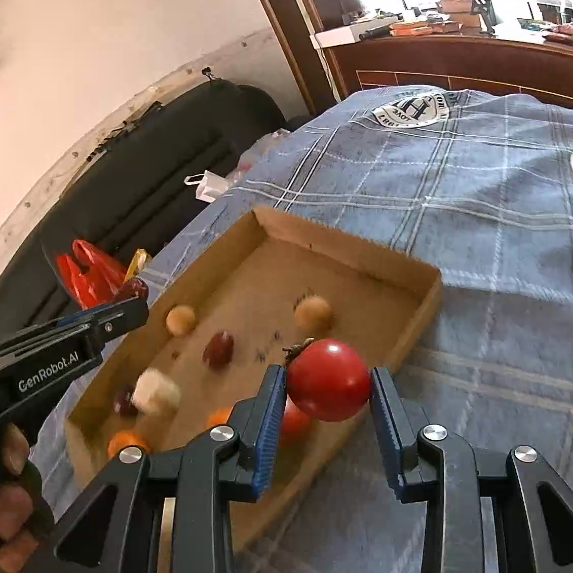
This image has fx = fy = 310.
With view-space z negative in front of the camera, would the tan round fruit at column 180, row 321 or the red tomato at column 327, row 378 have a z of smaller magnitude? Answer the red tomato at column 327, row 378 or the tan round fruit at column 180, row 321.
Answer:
The red tomato
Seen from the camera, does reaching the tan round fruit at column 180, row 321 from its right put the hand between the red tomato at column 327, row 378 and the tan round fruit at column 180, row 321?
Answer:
Yes
